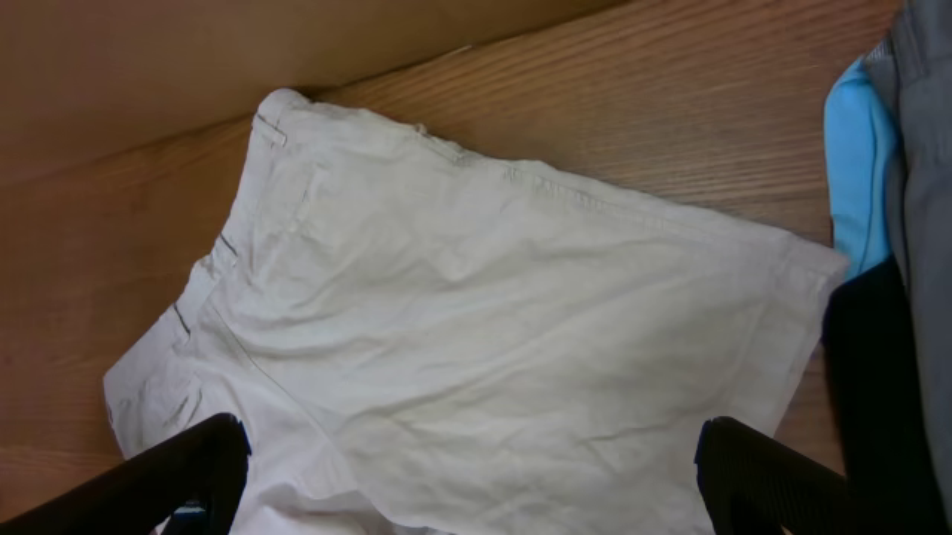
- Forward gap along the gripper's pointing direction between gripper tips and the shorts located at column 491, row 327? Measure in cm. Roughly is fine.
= 27
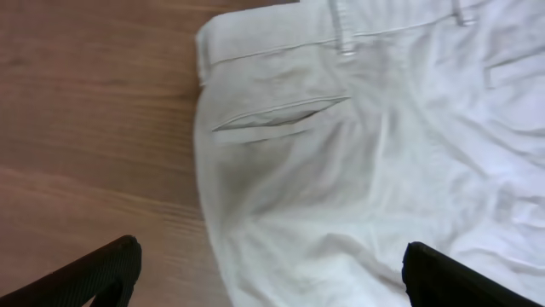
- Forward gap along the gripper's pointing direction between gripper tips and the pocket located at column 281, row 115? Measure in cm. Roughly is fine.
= 20
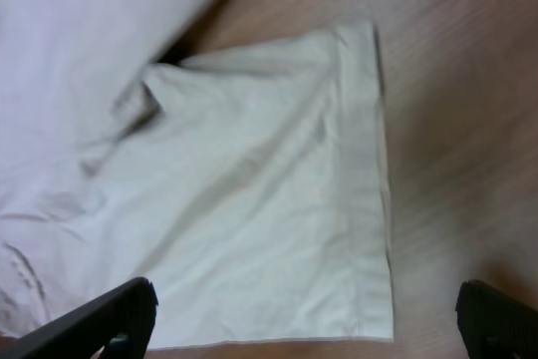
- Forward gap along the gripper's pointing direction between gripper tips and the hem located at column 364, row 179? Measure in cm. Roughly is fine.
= 16
